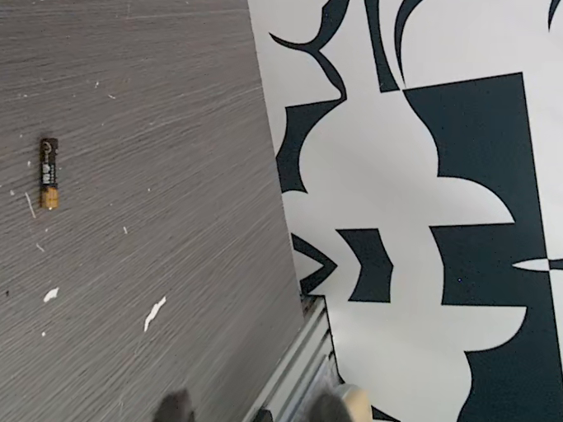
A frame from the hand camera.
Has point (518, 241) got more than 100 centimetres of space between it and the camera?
no

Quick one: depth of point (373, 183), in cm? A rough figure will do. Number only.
73

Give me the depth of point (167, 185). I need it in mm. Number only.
488

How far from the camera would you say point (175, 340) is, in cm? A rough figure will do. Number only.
49

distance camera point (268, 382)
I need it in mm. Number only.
645

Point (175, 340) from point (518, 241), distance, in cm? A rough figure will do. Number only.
42

